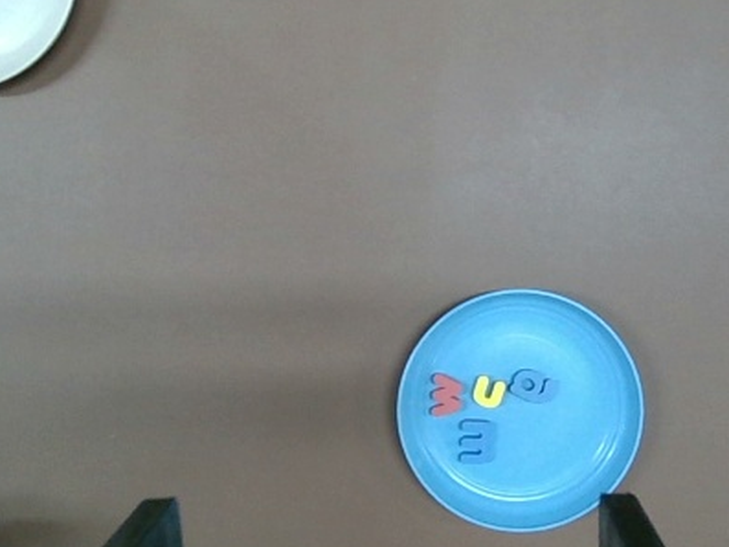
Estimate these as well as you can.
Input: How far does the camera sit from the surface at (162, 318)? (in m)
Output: roughly 0.625 m
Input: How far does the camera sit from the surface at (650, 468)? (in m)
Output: roughly 0.578 m
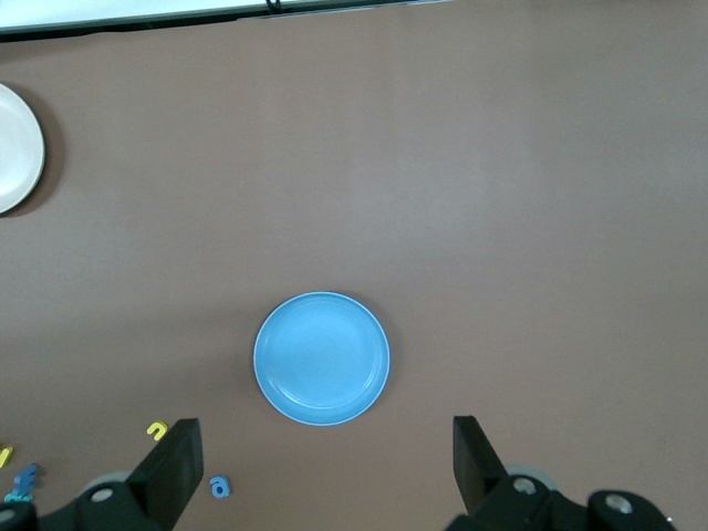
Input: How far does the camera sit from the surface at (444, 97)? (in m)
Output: roughly 0.632 m
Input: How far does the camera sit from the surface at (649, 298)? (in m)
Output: roughly 0.647 m
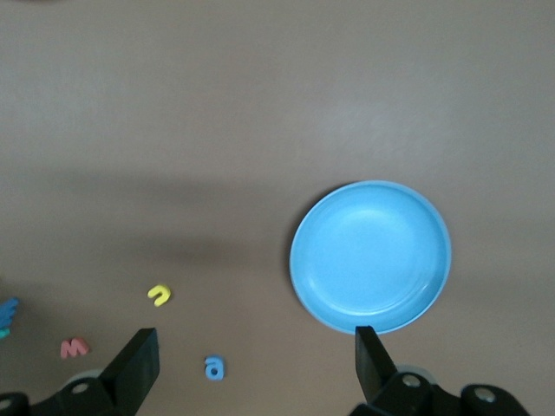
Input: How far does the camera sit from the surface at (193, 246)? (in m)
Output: roughly 0.438 m
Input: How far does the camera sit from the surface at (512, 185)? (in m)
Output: roughly 0.423 m
